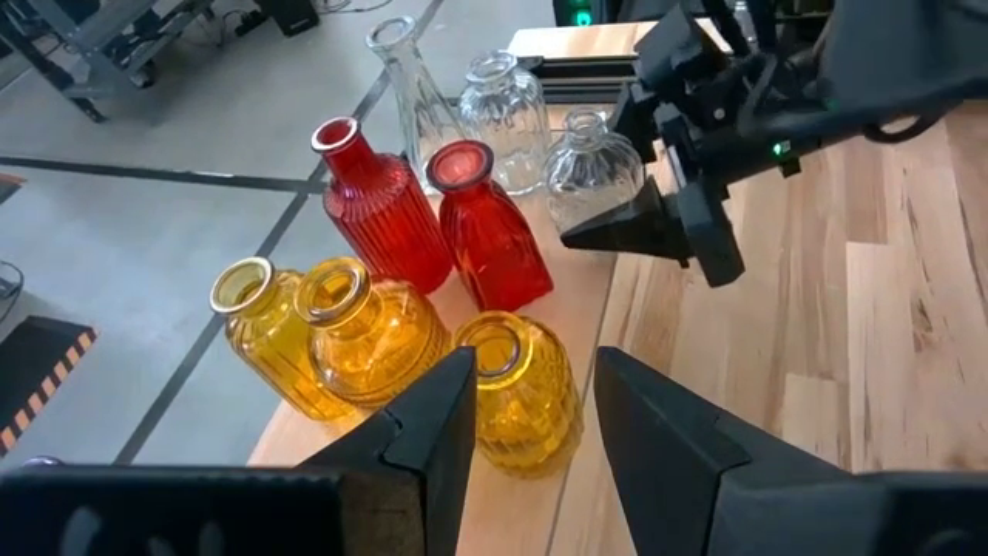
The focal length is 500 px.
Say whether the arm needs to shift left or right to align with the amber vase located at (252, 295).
Left, as far as I can tell.

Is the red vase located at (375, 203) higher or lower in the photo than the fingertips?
In the photo, the red vase located at (375, 203) appears higher than the fingertips.

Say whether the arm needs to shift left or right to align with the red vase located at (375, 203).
Left, as far as I can tell.

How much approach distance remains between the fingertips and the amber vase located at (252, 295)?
Close to 13.2 centimetres.

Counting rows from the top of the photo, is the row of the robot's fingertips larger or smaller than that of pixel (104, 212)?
The row number is larger for the robot's fingertips.

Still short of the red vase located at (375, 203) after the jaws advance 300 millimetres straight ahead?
No

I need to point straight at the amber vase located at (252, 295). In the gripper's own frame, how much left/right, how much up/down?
It's 13.2 centimetres to the left and 3.5 centimetres down in the gripper's frame.

